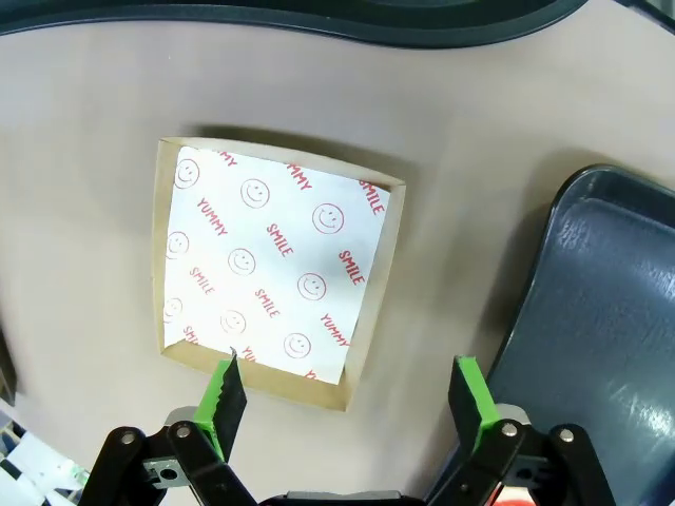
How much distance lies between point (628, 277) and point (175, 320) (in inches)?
11.32

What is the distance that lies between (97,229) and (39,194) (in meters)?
0.076

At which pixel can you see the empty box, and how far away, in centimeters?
(269, 265), 21.9 centimeters

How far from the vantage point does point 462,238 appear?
20.2cm

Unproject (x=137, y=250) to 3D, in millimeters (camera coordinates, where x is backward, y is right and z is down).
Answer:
(-239, -141, -8)

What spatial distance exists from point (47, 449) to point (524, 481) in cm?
81.7

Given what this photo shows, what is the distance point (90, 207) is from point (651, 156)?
36.8 cm

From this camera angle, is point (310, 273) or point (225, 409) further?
point (310, 273)

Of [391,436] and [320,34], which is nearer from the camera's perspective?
[320,34]

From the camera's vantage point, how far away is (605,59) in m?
0.151

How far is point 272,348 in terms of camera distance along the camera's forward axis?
239mm

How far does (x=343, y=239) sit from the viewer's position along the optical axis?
202 mm

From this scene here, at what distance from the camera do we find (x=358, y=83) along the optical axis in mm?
182

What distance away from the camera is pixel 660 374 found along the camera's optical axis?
0.663 ft

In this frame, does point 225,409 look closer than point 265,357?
Yes

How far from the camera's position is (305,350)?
0.233 meters

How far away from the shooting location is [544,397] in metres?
0.223

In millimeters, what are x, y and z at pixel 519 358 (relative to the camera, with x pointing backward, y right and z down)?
(-217, 110, 61)
